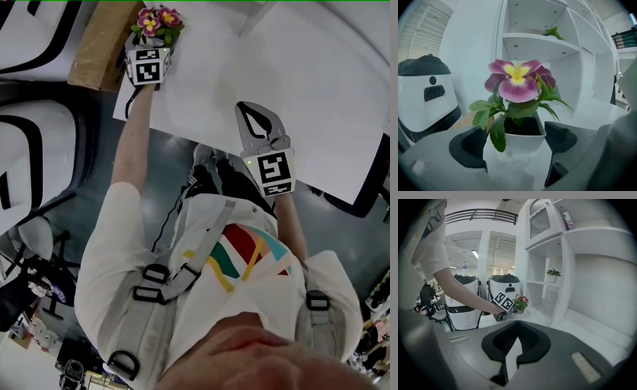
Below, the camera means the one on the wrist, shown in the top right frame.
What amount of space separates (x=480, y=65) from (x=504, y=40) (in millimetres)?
394

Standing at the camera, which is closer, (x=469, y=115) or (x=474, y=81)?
(x=469, y=115)

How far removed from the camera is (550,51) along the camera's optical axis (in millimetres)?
184

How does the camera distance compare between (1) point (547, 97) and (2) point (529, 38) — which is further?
(2) point (529, 38)

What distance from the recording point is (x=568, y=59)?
19.9cm

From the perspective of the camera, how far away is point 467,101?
0.508m

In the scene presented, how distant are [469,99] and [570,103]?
29.53 inches

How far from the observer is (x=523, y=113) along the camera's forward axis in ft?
0.229

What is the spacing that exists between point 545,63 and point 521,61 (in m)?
0.152

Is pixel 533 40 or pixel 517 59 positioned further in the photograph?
pixel 517 59

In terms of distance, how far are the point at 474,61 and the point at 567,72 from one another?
639 millimetres

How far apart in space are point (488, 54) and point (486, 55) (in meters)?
0.016

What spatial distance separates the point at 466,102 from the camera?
0.511m

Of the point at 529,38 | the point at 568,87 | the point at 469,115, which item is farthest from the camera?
the point at 469,115

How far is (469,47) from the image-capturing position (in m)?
0.368

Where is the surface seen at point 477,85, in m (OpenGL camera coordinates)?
(-0.340, 0.089, -0.458)

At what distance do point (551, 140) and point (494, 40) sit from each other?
0.237 meters

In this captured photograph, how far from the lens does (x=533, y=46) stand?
167mm

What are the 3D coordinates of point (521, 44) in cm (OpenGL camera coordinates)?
(1.3, 15.9, -15.5)

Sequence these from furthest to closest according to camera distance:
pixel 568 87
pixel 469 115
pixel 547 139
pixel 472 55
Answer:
pixel 472 55, pixel 469 115, pixel 568 87, pixel 547 139

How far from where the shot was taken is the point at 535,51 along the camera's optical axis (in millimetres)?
204

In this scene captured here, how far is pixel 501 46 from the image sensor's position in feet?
0.412

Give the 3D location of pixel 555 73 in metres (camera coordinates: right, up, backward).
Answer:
(0.221, 0.127, -0.307)
